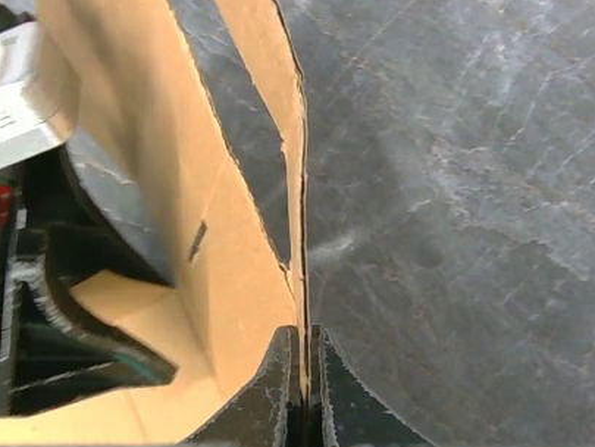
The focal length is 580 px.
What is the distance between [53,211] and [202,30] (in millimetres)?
137

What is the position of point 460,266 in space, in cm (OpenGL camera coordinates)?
(8.0, -2.1, -28.0)

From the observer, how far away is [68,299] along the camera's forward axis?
228mm

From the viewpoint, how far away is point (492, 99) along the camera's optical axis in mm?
280

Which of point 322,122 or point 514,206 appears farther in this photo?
point 322,122

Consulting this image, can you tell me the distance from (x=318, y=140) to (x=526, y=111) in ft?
0.344

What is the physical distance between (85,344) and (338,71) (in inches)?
7.25

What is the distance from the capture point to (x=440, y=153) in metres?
0.287

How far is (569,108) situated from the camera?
26.7cm

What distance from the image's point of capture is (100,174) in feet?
1.174

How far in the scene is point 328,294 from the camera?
0.303m

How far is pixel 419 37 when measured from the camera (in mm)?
294

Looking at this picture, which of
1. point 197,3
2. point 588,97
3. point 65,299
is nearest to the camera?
point 65,299

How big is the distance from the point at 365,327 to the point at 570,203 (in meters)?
0.116

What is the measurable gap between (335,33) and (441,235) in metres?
0.120

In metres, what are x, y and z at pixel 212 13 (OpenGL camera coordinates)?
(-0.048, 0.118, -0.336)

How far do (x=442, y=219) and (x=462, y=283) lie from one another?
1.29 inches

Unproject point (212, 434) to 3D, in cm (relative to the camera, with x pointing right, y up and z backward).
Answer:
(-1.2, -3.0, -8.1)

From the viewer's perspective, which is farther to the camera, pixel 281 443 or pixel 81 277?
pixel 81 277

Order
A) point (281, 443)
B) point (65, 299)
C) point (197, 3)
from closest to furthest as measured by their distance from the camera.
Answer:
1. point (281, 443)
2. point (65, 299)
3. point (197, 3)

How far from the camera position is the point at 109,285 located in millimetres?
312

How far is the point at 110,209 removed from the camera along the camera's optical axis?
1.160 ft
